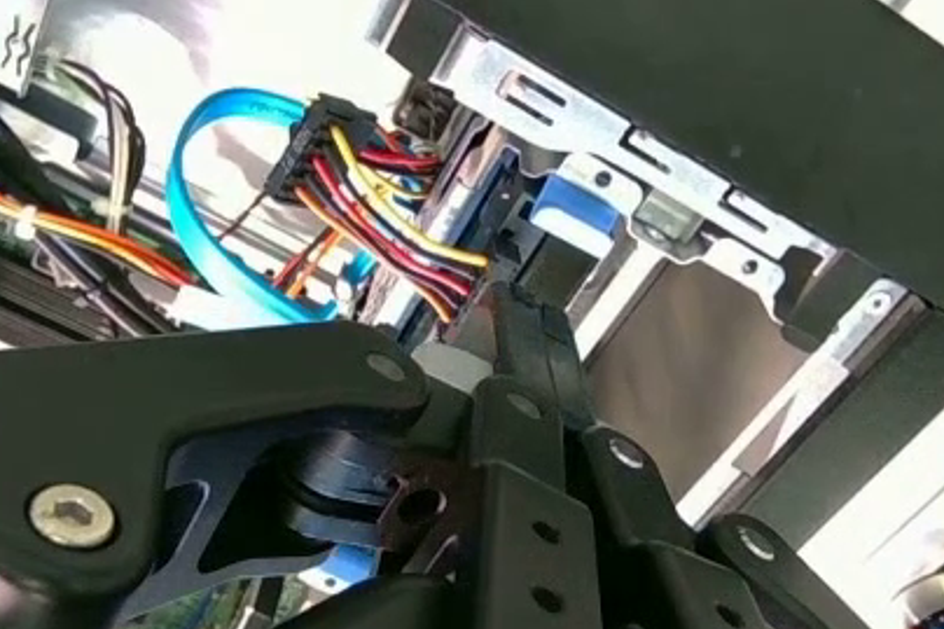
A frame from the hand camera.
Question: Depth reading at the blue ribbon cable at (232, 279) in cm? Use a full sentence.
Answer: From the lens, the blue ribbon cable at (232, 279) is about 17.3 cm away.

